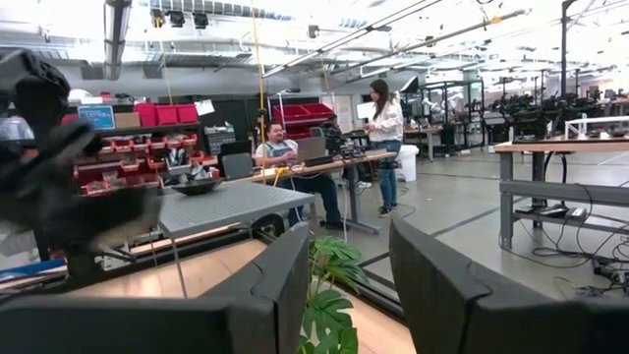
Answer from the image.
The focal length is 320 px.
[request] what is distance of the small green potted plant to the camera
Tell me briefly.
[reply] 32.6 centimeters from the camera.
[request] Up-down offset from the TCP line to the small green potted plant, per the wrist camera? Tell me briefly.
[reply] You need 20.4 centimeters down.
